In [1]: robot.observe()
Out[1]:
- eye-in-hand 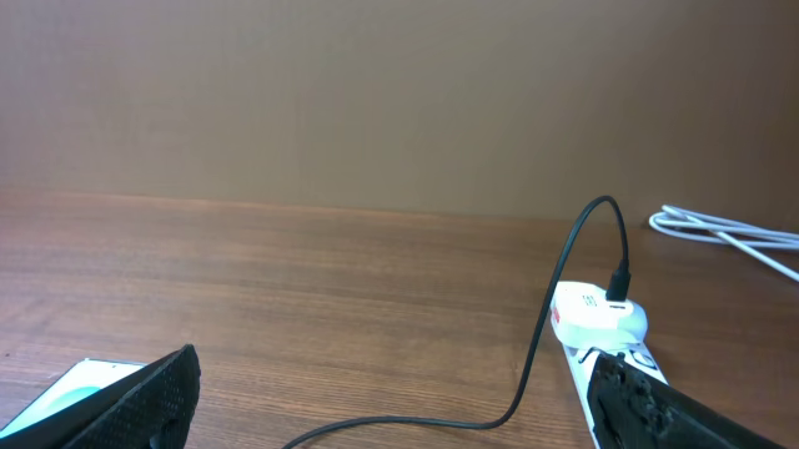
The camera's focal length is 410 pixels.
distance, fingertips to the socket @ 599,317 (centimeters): 28
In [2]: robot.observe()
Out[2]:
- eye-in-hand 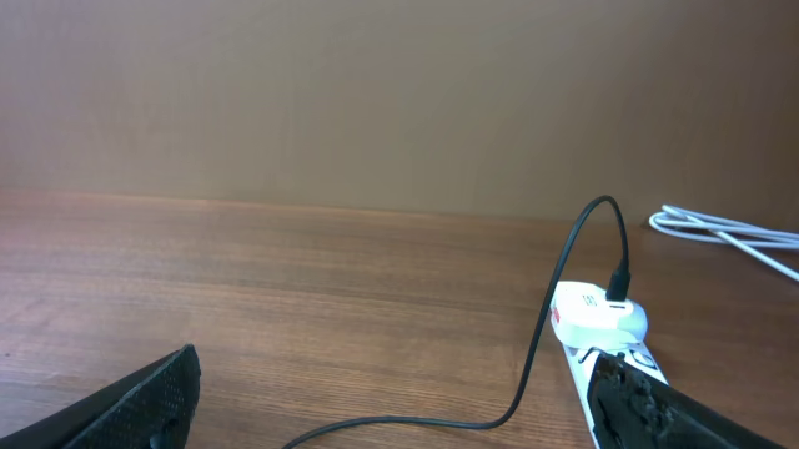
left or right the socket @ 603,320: right
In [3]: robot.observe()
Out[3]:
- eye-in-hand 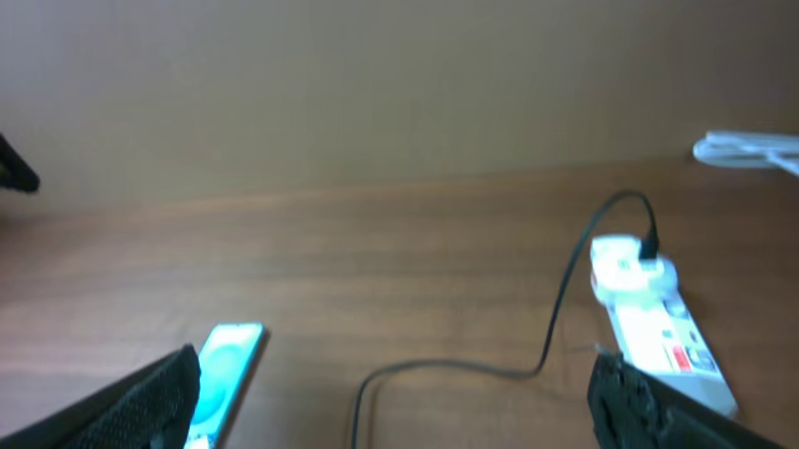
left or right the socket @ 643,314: right
